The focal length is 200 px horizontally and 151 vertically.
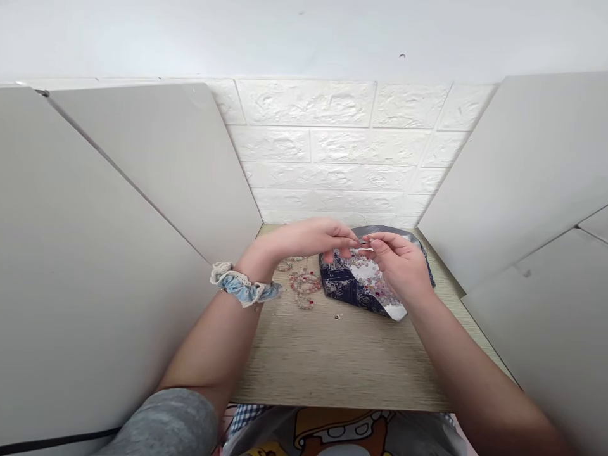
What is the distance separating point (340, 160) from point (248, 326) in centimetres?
35.9

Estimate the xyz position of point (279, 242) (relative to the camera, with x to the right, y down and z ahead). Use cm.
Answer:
(-2.3, 1.9, 20.1)

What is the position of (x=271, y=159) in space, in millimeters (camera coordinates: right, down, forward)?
(-57, -169, 383)

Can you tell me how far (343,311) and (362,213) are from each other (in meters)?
0.284

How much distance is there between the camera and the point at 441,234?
37.4 centimetres

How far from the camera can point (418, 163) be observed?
1.151 ft

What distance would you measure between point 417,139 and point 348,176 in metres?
0.138

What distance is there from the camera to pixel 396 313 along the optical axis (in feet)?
0.930

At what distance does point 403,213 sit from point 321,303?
12.59 inches

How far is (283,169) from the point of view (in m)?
0.397

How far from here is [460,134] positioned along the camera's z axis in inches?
11.88

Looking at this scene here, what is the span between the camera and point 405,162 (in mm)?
354

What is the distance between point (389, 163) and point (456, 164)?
4.38 inches

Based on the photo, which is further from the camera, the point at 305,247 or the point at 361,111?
the point at 361,111

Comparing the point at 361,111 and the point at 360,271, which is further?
the point at 360,271

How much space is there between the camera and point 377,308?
29.6 cm

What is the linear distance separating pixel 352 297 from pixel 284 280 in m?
0.130

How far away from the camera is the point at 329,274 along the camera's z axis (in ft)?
1.155

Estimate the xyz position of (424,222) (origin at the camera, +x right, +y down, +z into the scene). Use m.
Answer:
(0.276, -0.016, 0.436)

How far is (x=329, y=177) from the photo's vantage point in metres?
0.399

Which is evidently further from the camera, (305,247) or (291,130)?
(291,130)
